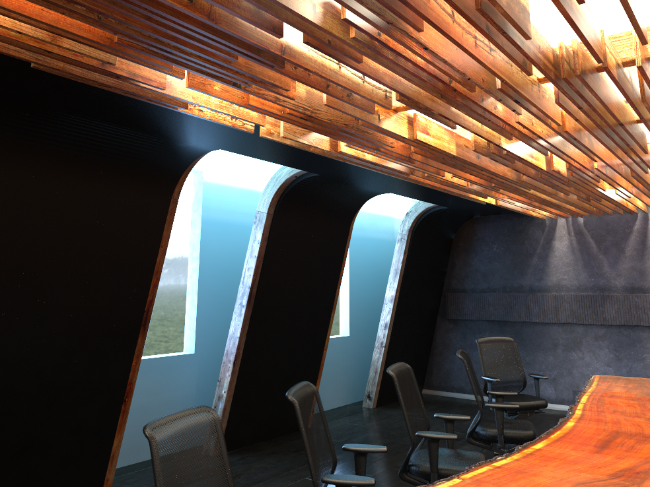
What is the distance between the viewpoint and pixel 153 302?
5.67 meters

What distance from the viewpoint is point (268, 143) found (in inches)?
193

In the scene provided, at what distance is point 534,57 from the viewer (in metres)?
2.75

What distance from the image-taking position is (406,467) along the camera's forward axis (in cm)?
463

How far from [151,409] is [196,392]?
0.64 m

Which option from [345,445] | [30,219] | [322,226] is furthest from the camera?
[322,226]

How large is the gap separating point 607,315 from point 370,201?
422 cm

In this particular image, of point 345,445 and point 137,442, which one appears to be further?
point 137,442

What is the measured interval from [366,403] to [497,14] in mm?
7976

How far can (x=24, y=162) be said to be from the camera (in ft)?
14.2

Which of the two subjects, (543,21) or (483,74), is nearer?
(483,74)

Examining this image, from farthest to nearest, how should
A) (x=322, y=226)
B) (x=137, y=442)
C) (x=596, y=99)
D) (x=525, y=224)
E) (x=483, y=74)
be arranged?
(x=525, y=224) > (x=322, y=226) > (x=137, y=442) > (x=596, y=99) > (x=483, y=74)

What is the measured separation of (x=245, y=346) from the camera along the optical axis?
6810 mm

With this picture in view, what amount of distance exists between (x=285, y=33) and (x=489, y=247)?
8107mm

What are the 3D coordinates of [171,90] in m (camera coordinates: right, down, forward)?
(-0.90, -0.88, 3.29)

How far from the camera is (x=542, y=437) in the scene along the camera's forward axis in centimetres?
426

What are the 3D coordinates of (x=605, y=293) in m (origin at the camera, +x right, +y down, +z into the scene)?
(4.28, 0.75, 9.04)

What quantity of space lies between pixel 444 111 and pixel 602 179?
3.04 m

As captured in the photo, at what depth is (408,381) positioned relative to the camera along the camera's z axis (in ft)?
16.3

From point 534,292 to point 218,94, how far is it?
772 cm

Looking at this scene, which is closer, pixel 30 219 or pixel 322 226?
pixel 30 219

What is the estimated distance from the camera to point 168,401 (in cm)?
694

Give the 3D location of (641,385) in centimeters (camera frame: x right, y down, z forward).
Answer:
(339, 149, 648)
